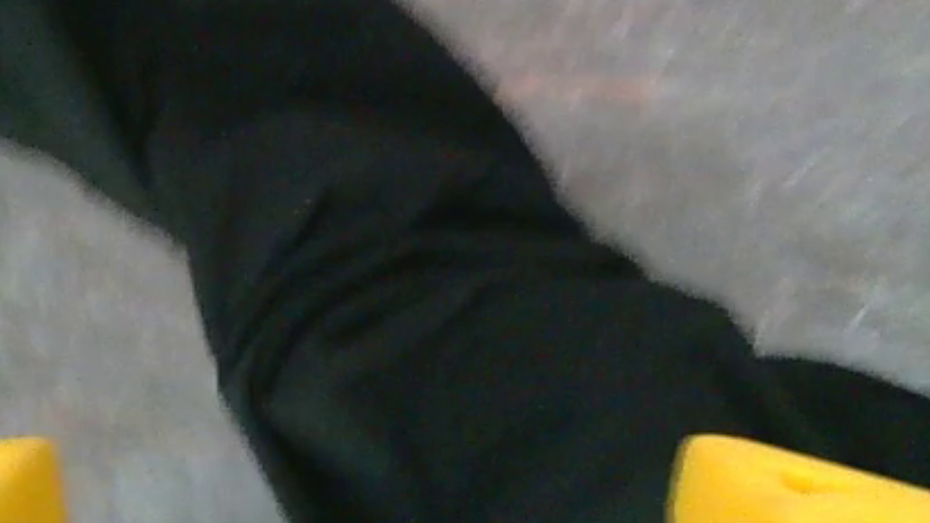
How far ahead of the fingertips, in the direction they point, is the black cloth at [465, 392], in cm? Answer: 11.5 cm
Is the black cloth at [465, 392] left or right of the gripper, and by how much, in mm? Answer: right 26 mm
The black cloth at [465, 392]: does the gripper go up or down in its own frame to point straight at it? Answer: down
